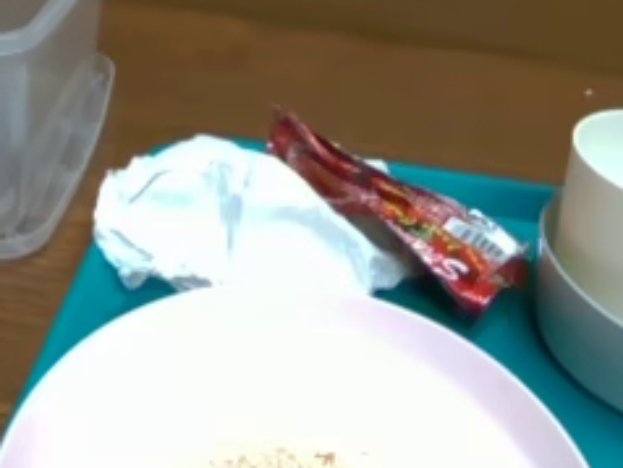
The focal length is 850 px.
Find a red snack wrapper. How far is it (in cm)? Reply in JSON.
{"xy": [462, 247], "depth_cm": 34.7}
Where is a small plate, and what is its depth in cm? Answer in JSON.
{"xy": [223, 369], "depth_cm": 29.3}
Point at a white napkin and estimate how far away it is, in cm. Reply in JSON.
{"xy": [213, 215], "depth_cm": 37.0}
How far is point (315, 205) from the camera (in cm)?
36.2
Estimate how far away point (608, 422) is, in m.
0.315
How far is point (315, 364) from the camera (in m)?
0.301
